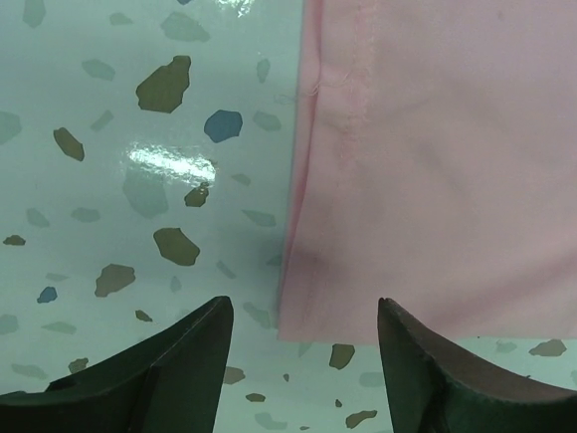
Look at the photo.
Along the gripper's pointing direction, would the cloth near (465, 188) lie beyond a 9 cm advance? Reply YES or NO. NO
Is the cloth left or right of the gripper, and by how much (cm)? Just the number. Positive means left. -7.2
